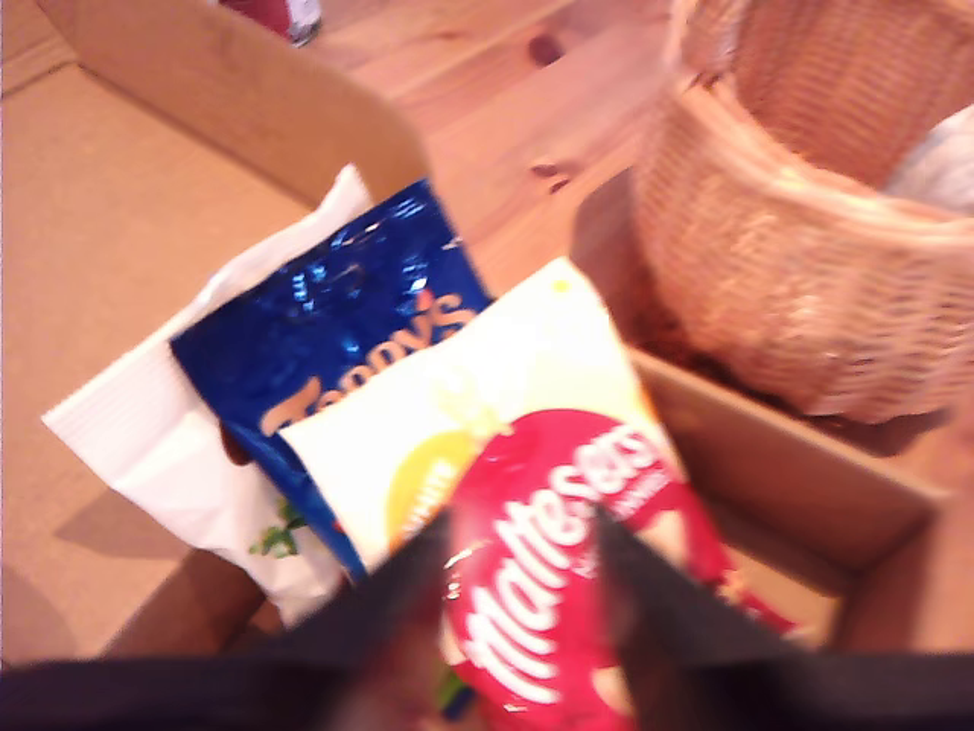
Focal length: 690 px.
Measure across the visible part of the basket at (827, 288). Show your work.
Real size ~ 12.9 cm
Edge pixels: (635, 211), (941, 211)
Size in the image = 941 - 635 = 306 px
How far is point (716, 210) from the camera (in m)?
0.271
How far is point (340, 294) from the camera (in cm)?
22.5
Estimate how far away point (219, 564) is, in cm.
23.5
